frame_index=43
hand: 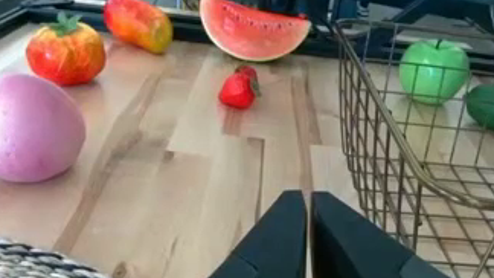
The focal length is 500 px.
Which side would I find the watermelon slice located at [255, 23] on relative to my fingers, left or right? left
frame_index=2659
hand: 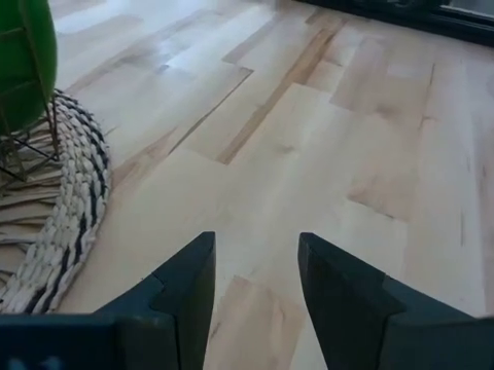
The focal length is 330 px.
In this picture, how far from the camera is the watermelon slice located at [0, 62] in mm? 168
